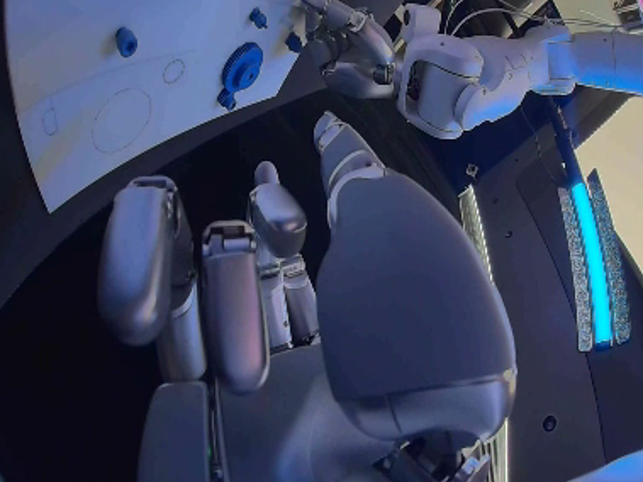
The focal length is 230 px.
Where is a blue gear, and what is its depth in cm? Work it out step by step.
Pixel: (243, 67)
Opposite edges: (219, 103), (257, 45)
Size in pixels = √((257 − 219)² + (103 − 45)²) = 69 px
Actual size ≈ 8.0 cm
Distance from the camera = focal length × actual size / size in pixels = 230 × 8.0 / 69 = 26.7 cm
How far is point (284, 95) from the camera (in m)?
0.483
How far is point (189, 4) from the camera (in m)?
0.133
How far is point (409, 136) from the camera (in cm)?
229.6
